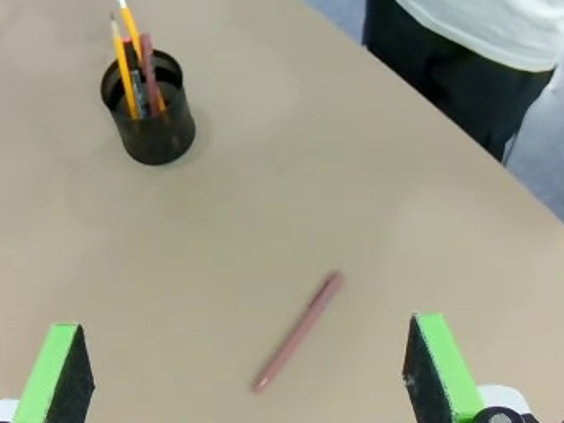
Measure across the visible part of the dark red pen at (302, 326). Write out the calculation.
Physical size ~ 13.9 cm
Opposite edges: (257, 392), (339, 273)
Apparent size = sqrt((339 - 257)**2 + (392 - 273)**2) = 145 px
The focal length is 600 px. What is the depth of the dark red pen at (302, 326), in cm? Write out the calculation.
Depth = focal length * physical size / apparent size = 600 * 13.9 / 145 = 57.5 cm
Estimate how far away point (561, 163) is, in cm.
160.9
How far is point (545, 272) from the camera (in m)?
0.56
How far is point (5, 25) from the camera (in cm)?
74.4
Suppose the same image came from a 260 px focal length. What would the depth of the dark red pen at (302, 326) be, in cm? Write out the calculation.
Depth = focal length * physical size / apparent size = 260 * 13.9 / 145 = 24.9 cm
